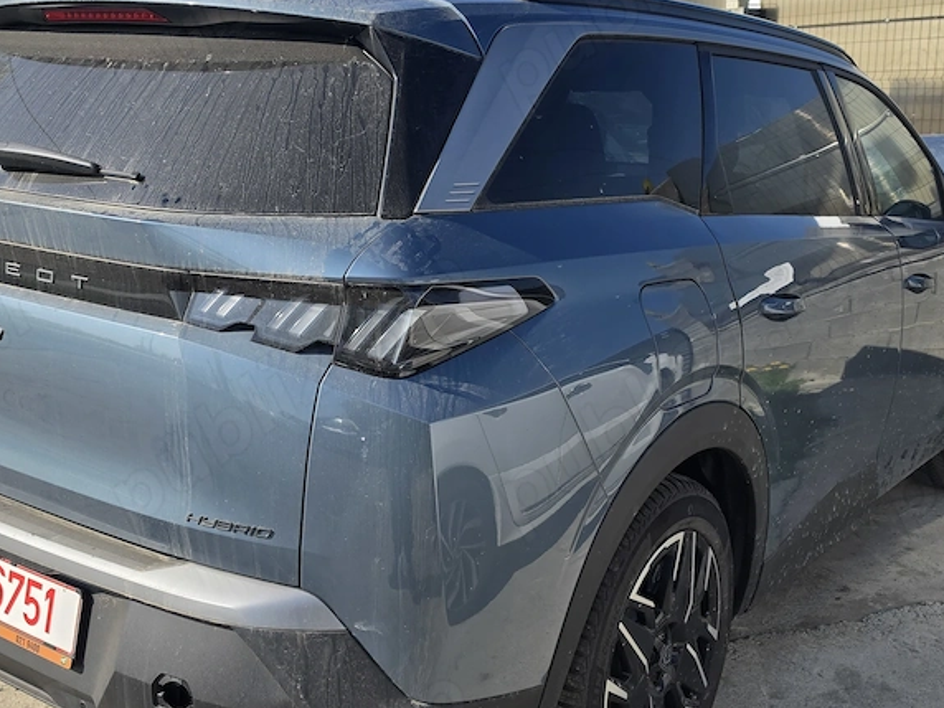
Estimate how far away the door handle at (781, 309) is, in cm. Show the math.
Opposite edges: (758, 308), (804, 308)
Physical size ≈ 9.5 cm
Size in the image = 804 - 758 = 46 px
Focal length ≈ 1100 px
Depth = focal length × physical size / size in the image = 1100 × 9.5 / 46 = 227.2 cm
